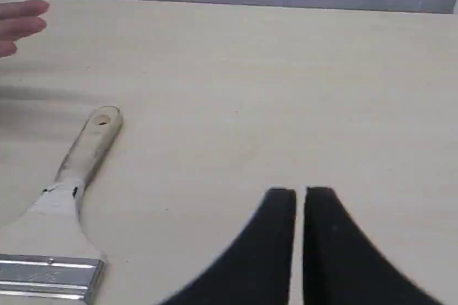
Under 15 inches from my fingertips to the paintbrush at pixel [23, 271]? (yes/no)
yes
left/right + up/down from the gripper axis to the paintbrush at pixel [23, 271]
6.5 inches left, 5.0 inches down
